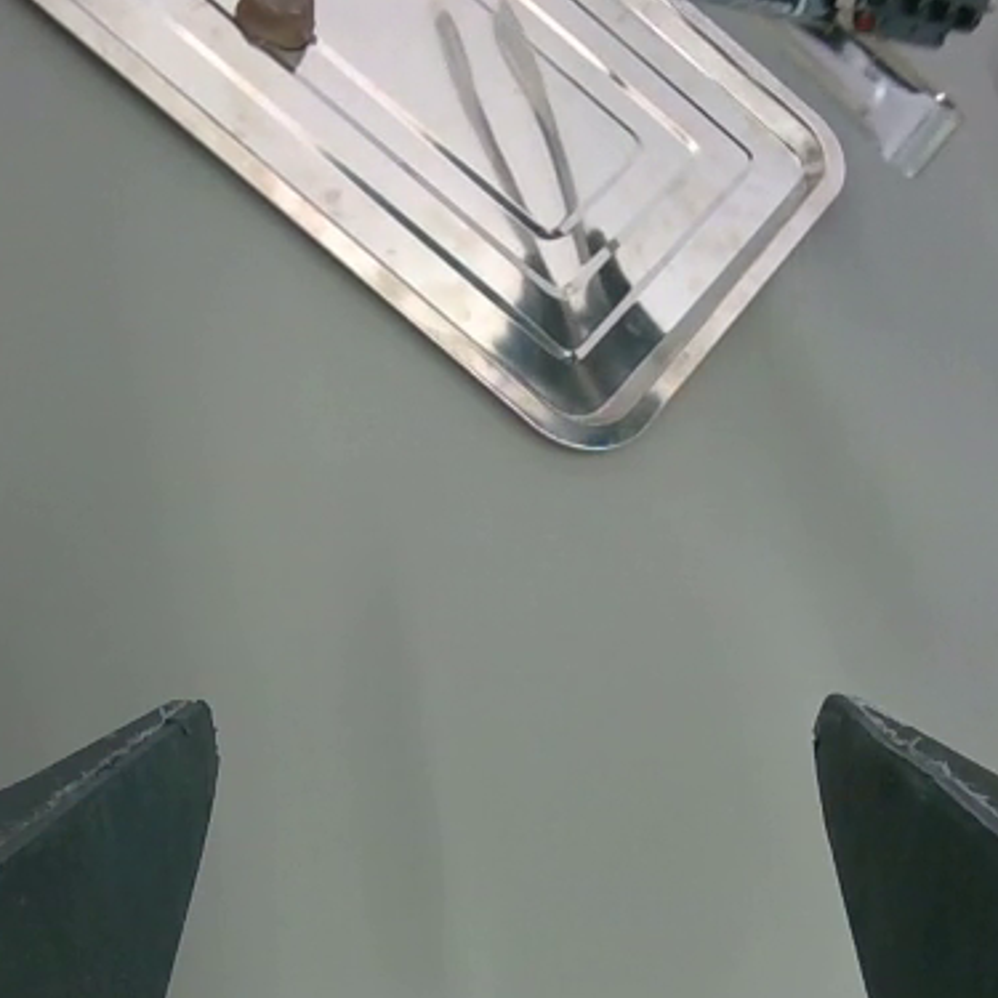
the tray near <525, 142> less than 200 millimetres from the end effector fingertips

Nope

